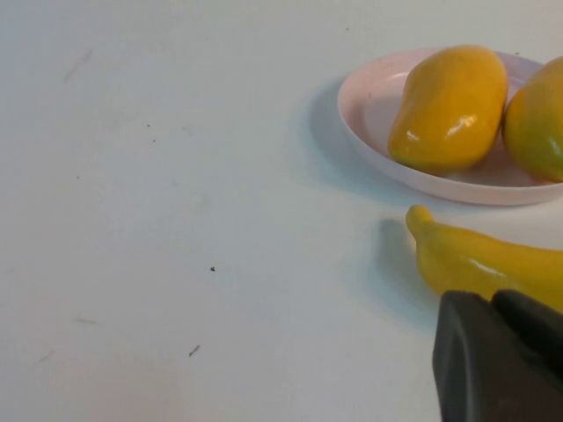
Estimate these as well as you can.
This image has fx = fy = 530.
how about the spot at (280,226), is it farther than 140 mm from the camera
yes

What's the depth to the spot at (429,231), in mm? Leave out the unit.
266

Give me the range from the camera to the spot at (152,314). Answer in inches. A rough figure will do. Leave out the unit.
11

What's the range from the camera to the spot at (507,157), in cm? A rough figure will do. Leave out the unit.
34

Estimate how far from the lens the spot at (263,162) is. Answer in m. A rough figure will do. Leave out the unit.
0.36

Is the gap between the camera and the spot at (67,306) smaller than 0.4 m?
yes

